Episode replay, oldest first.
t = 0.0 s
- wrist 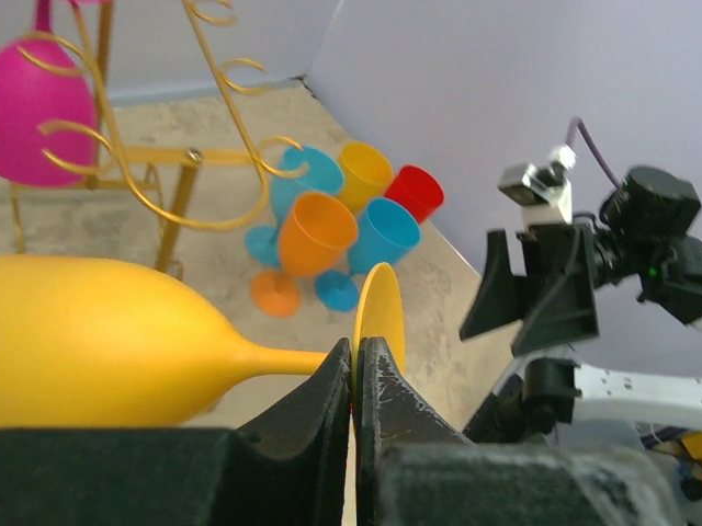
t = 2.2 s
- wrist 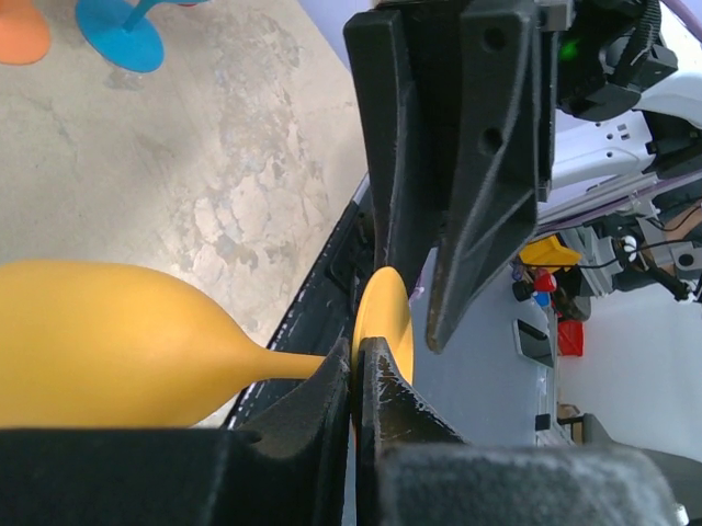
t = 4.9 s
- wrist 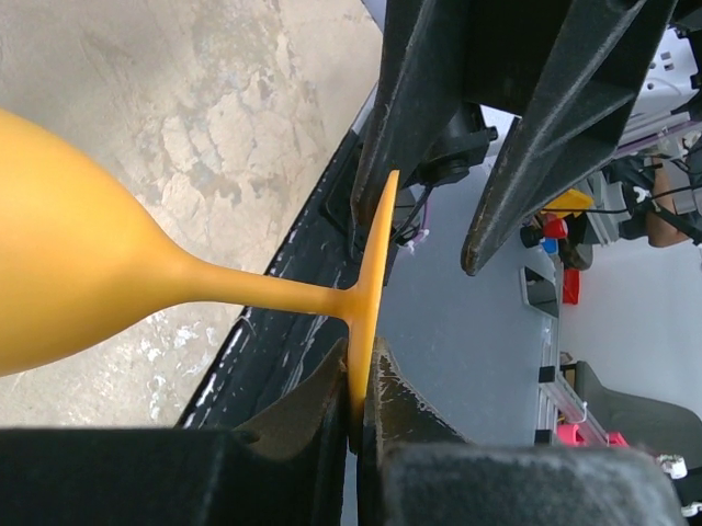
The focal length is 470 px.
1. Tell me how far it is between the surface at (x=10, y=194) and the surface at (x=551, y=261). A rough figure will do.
about 96 centimeters
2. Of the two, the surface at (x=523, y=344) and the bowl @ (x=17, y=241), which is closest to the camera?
the bowl @ (x=17, y=241)
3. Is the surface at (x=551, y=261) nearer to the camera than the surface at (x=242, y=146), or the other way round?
the surface at (x=242, y=146)
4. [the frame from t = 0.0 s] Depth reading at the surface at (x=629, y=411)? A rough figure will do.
about 58 centimeters
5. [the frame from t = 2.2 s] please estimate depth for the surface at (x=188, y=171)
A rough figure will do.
about 44 centimeters
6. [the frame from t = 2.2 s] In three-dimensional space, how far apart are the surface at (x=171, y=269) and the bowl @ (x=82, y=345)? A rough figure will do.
about 25 centimeters
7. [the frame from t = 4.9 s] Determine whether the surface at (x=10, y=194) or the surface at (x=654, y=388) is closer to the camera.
the surface at (x=10, y=194)
